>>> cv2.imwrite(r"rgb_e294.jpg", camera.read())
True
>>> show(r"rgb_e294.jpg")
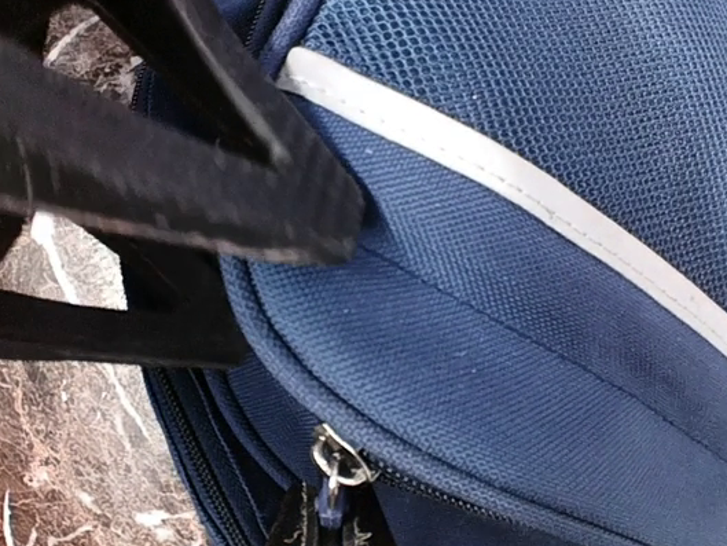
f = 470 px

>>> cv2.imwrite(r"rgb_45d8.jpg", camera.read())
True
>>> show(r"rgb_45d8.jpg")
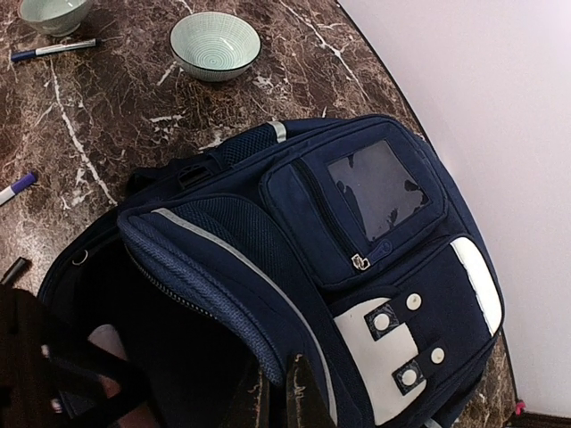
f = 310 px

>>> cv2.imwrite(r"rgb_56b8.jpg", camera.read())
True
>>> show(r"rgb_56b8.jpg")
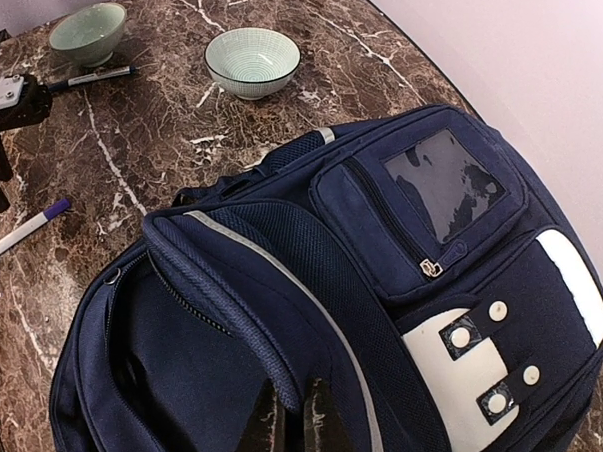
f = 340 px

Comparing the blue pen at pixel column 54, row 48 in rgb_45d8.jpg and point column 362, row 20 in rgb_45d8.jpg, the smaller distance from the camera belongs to the blue pen at pixel column 54, row 48 in rgb_45d8.jpg.
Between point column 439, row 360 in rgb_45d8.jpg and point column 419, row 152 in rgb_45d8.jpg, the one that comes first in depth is point column 439, row 360 in rgb_45d8.jpg.
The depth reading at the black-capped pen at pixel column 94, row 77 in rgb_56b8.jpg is 15 inches.
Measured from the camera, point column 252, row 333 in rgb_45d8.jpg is 3 inches away.
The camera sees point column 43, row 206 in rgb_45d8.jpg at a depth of 10 inches.
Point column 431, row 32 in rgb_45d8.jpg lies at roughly 16 inches from the camera.
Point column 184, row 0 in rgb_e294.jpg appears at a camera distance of 2 inches.
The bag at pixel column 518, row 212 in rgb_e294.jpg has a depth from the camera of 3 inches.
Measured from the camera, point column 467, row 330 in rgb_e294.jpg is 3 inches away.
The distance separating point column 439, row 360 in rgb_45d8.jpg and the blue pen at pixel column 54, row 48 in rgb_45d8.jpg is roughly 23 inches.
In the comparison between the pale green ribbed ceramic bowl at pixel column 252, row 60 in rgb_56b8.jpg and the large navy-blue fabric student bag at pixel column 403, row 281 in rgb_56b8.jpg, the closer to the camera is the large navy-blue fabric student bag.
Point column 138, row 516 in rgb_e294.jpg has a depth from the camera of 7 inches.
